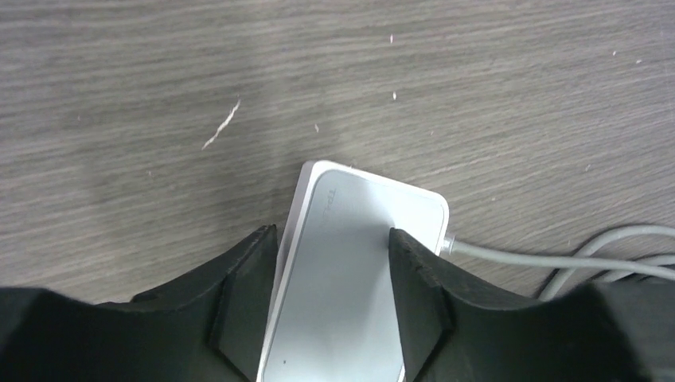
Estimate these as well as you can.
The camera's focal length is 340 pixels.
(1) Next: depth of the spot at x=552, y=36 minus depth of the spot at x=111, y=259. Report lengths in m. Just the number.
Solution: 0.053
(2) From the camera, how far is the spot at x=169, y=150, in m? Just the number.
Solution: 0.143
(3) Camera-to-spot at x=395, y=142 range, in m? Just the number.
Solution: 0.172
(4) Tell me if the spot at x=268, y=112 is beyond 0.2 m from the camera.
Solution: No
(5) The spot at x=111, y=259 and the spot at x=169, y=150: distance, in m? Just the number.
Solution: 0.051
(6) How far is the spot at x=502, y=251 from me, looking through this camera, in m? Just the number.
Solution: 0.198
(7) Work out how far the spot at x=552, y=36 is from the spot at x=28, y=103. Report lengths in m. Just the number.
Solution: 0.254
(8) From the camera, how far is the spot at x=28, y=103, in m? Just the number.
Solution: 0.128
